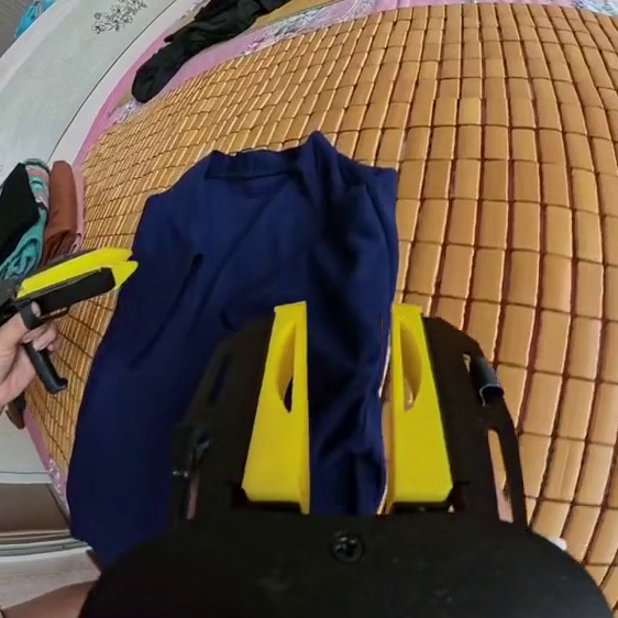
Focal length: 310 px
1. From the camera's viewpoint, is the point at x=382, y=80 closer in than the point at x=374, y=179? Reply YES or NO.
NO
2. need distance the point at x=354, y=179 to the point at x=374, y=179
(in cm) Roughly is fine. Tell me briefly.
Best guess: 2 centimeters.
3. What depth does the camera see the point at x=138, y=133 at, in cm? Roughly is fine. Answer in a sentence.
It's about 59 centimeters away.
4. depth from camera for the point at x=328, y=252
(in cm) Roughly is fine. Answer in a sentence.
It's about 24 centimeters away.
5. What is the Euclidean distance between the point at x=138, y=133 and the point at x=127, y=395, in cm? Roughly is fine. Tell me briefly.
Around 59 centimeters.
